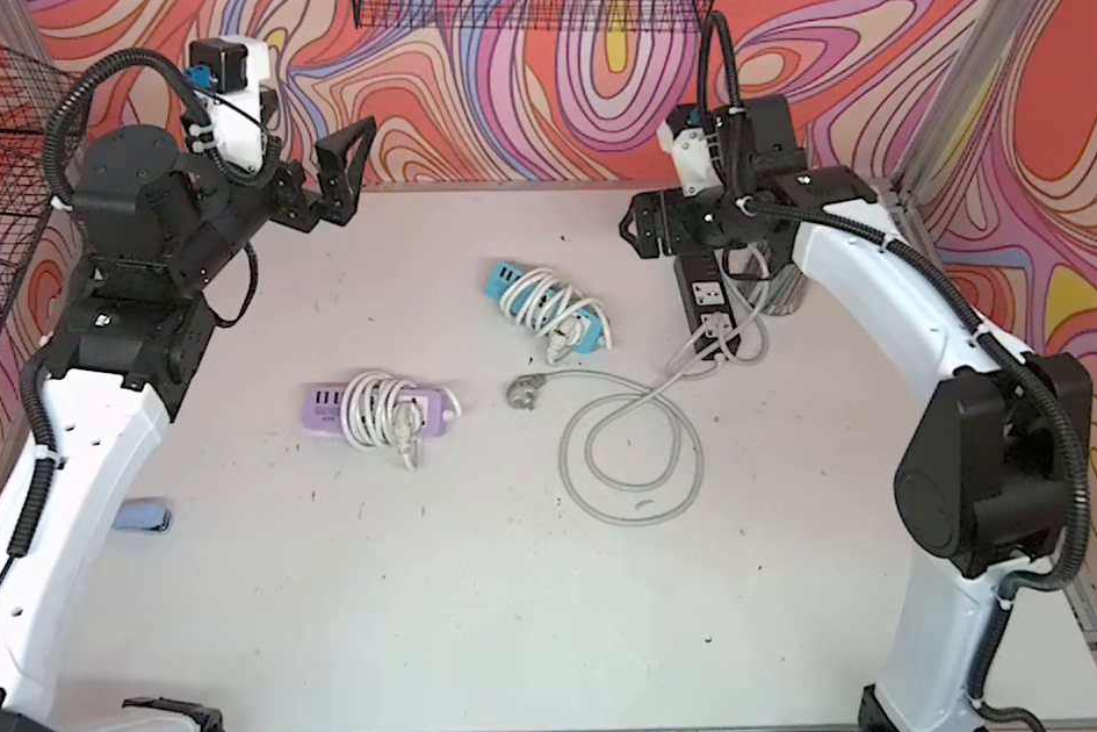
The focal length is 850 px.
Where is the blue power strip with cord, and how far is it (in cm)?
(569, 324), 99.6 cm
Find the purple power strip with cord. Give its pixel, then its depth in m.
(374, 409), 0.925 m
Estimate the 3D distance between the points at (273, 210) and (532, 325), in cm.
47.2
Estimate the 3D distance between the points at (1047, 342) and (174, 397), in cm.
96.2
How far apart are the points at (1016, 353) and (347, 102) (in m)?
0.849
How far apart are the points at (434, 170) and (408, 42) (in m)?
0.215
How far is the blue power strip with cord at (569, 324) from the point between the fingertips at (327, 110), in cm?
43.2
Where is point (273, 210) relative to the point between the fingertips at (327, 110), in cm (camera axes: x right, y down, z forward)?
-3.0, 8.5, -6.2
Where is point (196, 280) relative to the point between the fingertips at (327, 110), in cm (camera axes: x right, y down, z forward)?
-7.0, 13.5, -11.2
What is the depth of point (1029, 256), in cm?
100.6
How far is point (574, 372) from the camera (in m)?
1.024
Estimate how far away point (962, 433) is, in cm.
50.2
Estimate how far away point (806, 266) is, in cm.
66.1
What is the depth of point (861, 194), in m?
0.661
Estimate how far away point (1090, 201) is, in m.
0.904
